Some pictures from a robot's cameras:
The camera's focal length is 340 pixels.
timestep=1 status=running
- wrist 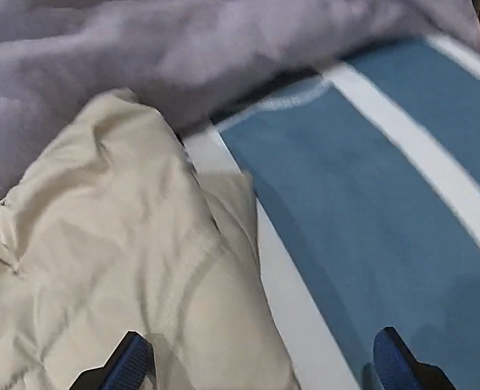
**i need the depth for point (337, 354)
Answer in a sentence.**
The range from the camera to point (337, 354) is 147 millimetres.

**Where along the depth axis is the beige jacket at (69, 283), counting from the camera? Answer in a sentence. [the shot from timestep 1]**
The beige jacket at (69, 283) sits 140 millimetres from the camera.

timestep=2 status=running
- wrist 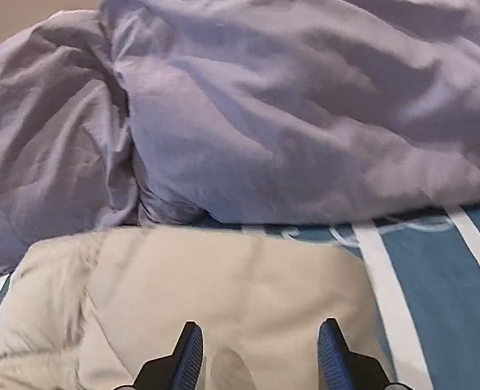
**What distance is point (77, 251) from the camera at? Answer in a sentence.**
Point (77, 251) appears at a camera distance of 213 millimetres.

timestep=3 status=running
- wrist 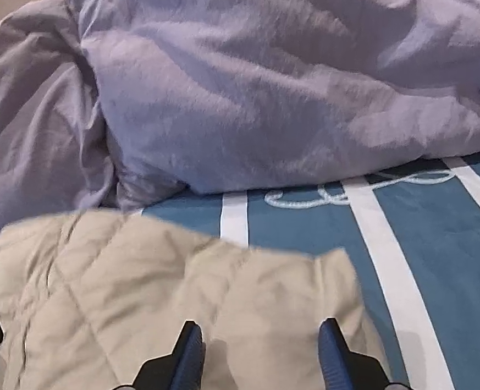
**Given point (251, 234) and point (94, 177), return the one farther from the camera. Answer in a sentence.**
From the camera's viewpoint, the farther of point (251, 234) and point (94, 177) is point (94, 177).

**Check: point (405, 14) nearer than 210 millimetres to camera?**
No.

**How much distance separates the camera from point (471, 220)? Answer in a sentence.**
Relative to the camera, point (471, 220) sits at a depth of 259 millimetres.

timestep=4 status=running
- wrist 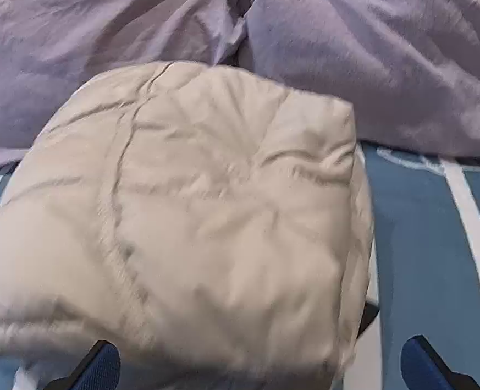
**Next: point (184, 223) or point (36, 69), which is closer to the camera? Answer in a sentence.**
Of point (36, 69) and point (184, 223), the one nearer the lens is point (184, 223).

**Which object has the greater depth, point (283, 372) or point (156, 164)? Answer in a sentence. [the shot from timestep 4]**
Comparing point (156, 164) and point (283, 372), the more distant object is point (156, 164).

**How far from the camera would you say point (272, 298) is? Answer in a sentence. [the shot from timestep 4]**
Along the camera's viewing axis, point (272, 298) is 137 millimetres out.

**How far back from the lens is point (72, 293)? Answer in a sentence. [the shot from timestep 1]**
The estimated depth of point (72, 293) from the camera is 137 millimetres.

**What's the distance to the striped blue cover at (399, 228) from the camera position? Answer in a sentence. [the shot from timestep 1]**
Measured from the camera, the striped blue cover at (399, 228) is 177 millimetres away.

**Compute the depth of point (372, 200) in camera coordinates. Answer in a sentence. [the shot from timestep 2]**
From where the picture was taken, point (372, 200) is about 351 millimetres away.

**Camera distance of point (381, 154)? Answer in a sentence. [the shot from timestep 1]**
The z-distance from the camera to point (381, 154) is 211 millimetres.

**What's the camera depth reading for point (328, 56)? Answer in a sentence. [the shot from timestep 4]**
From where the picture was taken, point (328, 56) is about 341 millimetres away.

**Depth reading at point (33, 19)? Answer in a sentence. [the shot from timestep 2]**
Point (33, 19) appears at a camera distance of 387 millimetres.

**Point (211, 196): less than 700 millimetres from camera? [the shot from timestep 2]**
Yes.

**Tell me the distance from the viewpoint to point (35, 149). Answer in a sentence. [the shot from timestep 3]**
The distance from the camera to point (35, 149) is 363 millimetres.

